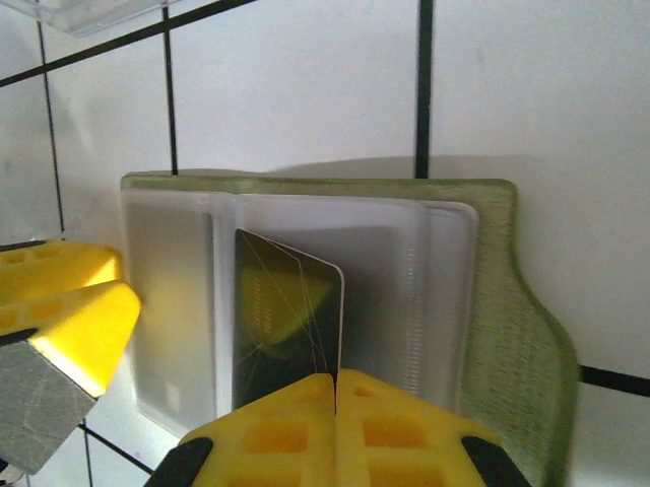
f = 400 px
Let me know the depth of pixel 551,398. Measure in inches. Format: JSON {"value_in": 3.5}
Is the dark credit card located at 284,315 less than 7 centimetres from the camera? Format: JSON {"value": false}
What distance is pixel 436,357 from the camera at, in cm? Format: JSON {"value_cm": 10.1}
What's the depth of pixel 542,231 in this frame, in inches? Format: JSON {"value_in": 3.5}
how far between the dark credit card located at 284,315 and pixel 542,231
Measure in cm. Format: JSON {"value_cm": 6.9}
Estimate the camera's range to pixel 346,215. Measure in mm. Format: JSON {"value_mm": 108}
